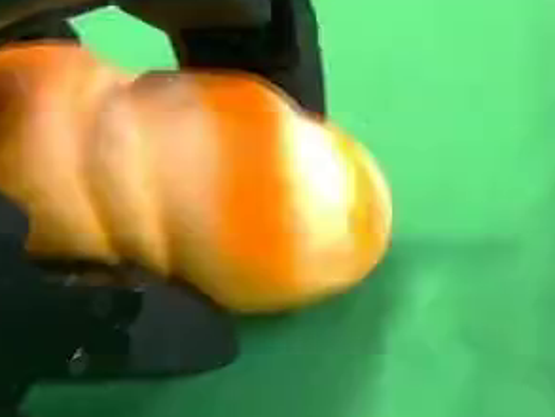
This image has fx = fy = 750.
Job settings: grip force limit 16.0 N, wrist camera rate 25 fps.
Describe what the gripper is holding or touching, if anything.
It is holding a shiny, rounded orange-brown object that looks like a bread roll.
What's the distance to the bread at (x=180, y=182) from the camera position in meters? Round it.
0.13
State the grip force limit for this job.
16.0 N
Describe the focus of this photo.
Blurry, with low detail
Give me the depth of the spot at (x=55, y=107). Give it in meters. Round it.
0.12
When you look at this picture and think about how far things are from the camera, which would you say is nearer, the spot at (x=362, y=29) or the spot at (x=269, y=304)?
spot at (x=269, y=304)
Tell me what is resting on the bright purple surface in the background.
The background surface is green, not purple.
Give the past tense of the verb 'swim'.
Swam
